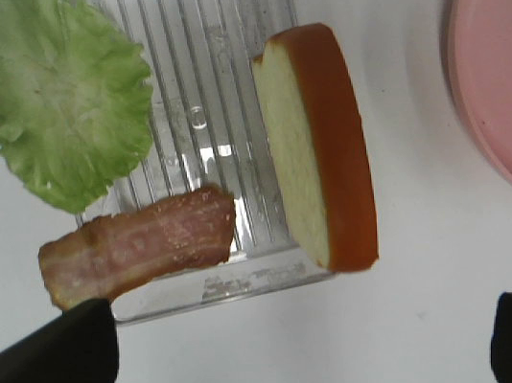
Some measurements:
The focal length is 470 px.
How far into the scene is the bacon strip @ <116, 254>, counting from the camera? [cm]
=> 27 cm
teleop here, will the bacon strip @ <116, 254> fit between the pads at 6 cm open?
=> yes
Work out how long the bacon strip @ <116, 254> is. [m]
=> 0.11 m
